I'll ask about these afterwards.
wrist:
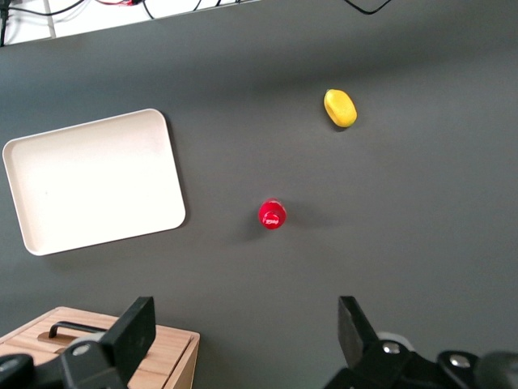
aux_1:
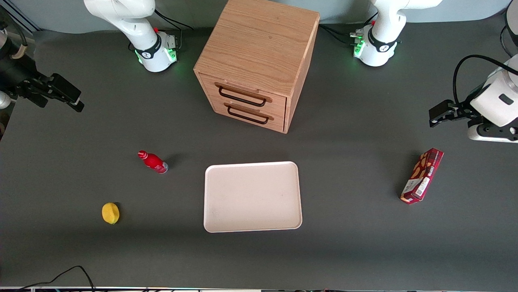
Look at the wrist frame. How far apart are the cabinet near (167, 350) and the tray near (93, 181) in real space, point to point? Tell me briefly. Best guess: 39.8 centimeters.
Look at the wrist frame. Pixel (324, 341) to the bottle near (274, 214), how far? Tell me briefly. They're about 36.9 centimeters apart.
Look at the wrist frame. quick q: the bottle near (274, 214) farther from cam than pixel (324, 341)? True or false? false
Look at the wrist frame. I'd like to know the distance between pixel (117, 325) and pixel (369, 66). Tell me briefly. approx 70.9 centimeters
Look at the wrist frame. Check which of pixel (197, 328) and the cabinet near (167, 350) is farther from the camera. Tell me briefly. It would be pixel (197, 328).
